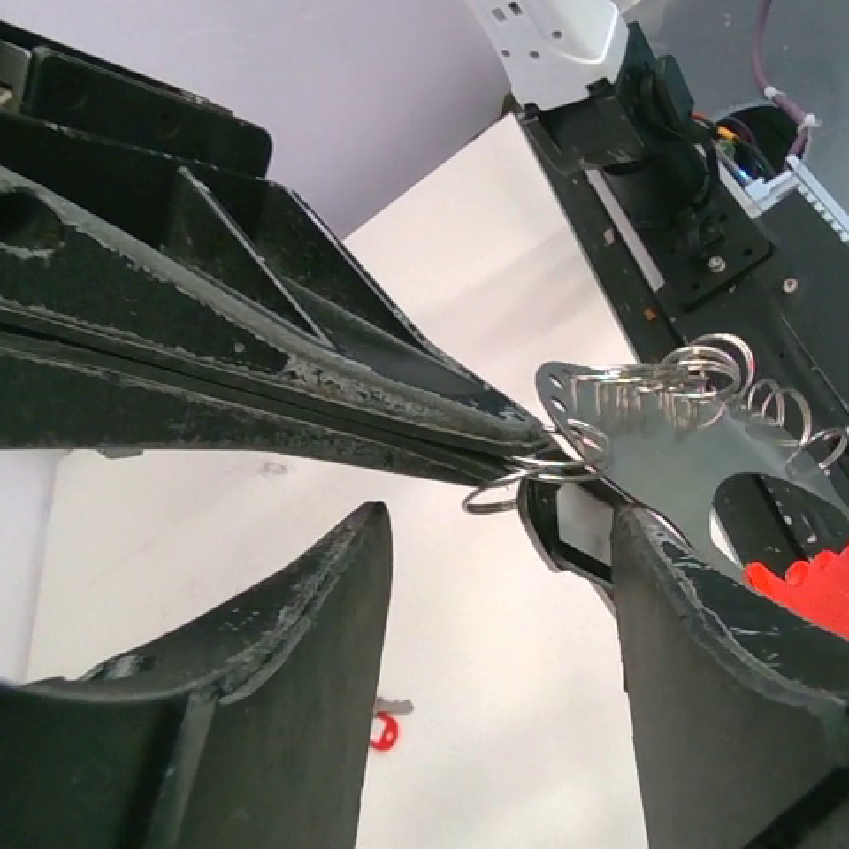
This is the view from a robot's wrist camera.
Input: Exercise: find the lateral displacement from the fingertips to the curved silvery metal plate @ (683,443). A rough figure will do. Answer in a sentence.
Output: The lateral move that lines the hand up with the curved silvery metal plate @ (683,443) is 36 mm right.
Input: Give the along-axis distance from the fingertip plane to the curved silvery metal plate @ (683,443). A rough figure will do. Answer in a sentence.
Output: The approach-axis offset between the TCP and the curved silvery metal plate @ (683,443) is 12 mm.
